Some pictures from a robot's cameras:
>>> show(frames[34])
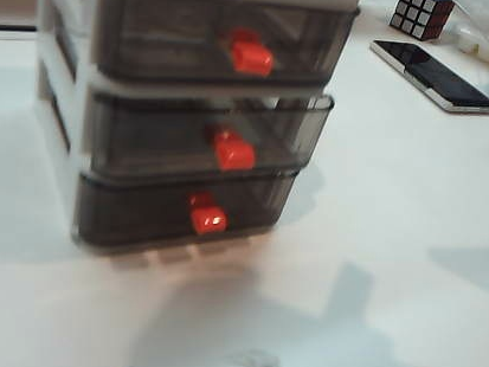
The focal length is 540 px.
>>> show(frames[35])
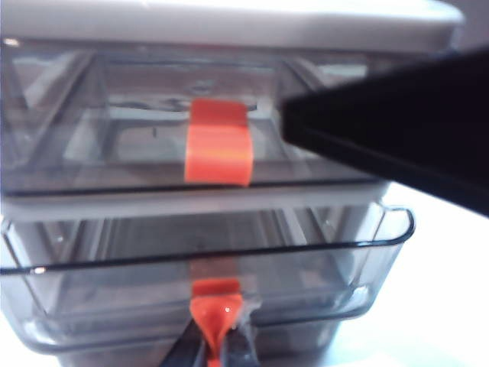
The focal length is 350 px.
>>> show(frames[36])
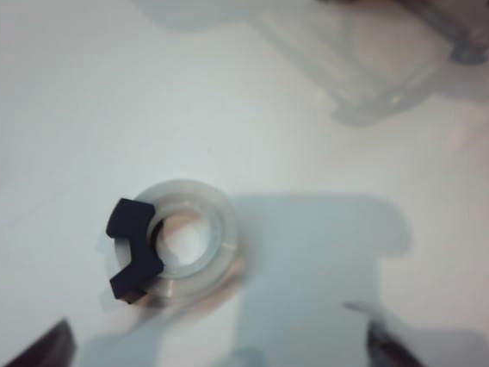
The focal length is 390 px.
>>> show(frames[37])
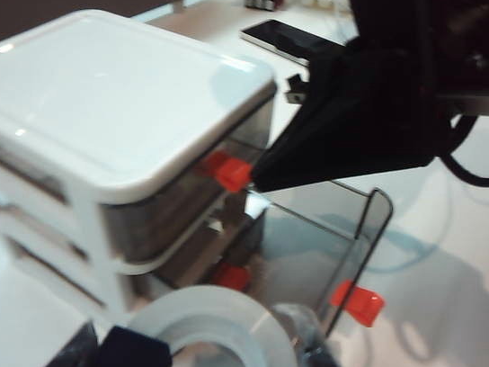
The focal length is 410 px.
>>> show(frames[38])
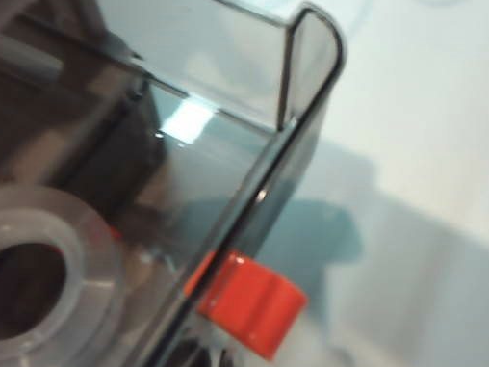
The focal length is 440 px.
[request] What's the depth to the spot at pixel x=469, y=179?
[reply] Maybe 19.5 cm.
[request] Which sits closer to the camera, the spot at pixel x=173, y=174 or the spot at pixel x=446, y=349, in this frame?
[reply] The spot at pixel x=446, y=349 is nearer.
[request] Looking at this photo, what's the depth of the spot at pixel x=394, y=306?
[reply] Close to 16.8 cm.
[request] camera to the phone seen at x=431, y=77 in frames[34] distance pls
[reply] It's roughly 64.3 cm from the lens.
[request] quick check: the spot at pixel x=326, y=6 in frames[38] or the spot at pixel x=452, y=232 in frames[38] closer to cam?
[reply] The spot at pixel x=452, y=232 in frames[38], it seems.
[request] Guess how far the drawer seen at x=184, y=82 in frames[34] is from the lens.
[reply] Somewhere near 25.2 cm.
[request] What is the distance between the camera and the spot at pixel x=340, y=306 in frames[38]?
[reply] Somewhere near 16.8 cm.
